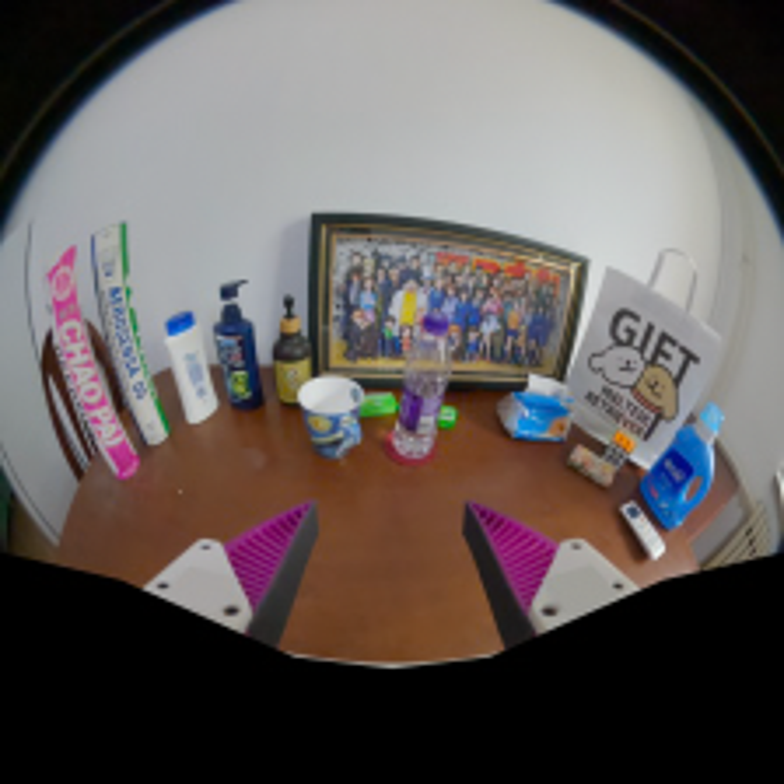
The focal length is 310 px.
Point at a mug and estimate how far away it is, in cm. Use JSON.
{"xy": [334, 414], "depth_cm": 39.4}
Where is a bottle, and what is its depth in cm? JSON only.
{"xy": [421, 397], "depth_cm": 40.7}
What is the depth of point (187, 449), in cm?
43.0
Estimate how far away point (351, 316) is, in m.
0.572
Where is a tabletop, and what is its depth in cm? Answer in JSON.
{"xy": [386, 509], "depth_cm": 40.1}
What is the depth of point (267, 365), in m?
0.671
